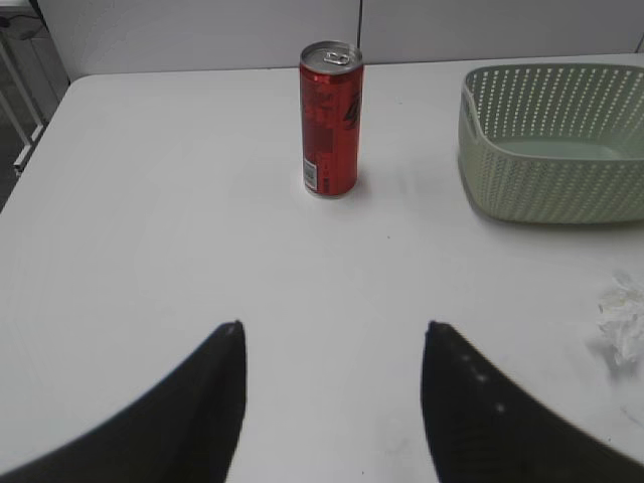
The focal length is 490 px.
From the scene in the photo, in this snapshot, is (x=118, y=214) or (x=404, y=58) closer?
(x=118, y=214)

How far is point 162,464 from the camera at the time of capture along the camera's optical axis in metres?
0.07

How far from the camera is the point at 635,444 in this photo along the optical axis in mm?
332

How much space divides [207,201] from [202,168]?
2.13 inches

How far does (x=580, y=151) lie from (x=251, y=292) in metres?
0.40

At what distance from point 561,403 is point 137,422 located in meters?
0.35

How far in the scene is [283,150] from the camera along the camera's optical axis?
21.77 inches

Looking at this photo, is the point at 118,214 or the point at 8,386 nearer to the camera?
the point at 8,386

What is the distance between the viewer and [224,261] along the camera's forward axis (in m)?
0.44

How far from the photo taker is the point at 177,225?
0.47 m

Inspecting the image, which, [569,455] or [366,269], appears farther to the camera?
[366,269]

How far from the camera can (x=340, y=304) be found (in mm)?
411

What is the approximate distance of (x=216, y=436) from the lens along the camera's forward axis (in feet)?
0.31

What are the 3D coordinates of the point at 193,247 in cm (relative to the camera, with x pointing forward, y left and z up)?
(45.6, 11.8, -2.0)

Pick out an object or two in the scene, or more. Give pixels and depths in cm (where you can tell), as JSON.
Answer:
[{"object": "can", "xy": [330, 119], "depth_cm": 42.8}, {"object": "basket", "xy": [552, 150]}]

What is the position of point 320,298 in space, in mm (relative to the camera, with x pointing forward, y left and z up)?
(415, 1, -62)

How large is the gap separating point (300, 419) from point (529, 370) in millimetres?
172

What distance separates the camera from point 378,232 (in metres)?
0.47
